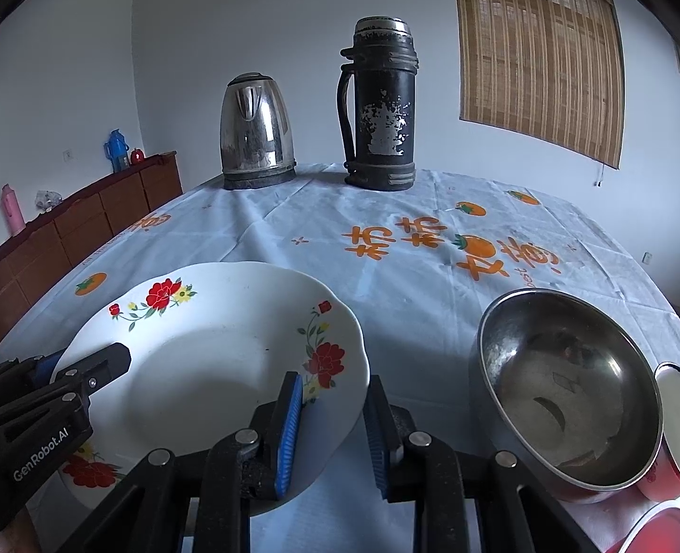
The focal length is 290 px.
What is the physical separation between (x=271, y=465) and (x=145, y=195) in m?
2.385

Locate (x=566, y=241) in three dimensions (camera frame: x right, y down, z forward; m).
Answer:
(0.366, -0.068, 0.363)

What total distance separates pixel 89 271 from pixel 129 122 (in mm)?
2553

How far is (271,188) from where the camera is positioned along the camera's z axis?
0.537 m

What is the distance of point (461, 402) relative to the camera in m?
0.154

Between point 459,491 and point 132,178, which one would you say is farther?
point 132,178

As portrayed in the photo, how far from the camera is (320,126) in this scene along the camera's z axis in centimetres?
167.6

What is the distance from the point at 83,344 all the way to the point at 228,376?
99mm

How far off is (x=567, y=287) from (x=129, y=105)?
3037mm

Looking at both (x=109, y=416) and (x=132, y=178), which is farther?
(x=132, y=178)

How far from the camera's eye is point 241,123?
49.3 centimetres

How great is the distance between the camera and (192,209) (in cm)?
47.2

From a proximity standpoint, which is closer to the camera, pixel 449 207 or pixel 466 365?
pixel 466 365

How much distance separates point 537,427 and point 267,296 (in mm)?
183

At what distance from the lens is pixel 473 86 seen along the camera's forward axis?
1.308m

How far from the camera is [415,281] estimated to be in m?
0.263

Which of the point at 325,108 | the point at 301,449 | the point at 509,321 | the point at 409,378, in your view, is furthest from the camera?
the point at 325,108

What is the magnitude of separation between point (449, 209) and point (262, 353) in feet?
1.246

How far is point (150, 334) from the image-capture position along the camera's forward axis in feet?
0.516

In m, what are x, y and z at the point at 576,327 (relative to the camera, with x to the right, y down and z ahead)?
(0.148, 0.027, 0.134)

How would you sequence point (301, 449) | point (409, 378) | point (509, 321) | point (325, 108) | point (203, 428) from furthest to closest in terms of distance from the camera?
point (325, 108) → point (409, 378) → point (509, 321) → point (203, 428) → point (301, 449)

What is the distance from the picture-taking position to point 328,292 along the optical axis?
0.531 ft

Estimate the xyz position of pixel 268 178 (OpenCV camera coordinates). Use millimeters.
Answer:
(-141, -198, 547)
